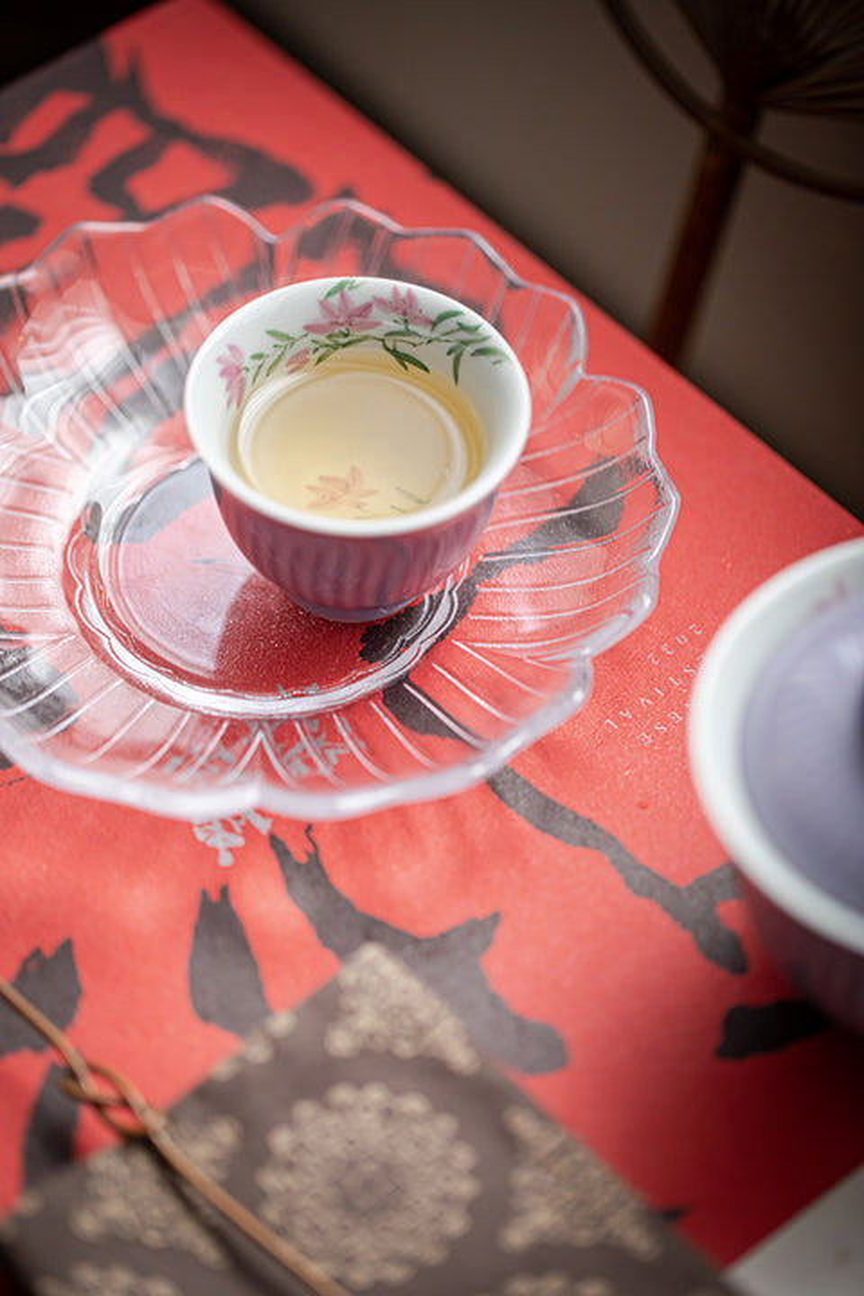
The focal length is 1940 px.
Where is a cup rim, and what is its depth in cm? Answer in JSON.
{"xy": [364, 528], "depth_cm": 36.3}
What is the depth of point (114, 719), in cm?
37.8
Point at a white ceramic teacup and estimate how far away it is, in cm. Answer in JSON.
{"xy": [319, 353], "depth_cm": 40.1}
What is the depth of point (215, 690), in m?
0.387
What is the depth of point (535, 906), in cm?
37.3
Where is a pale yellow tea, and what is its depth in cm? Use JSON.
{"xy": [359, 440], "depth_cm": 39.5}
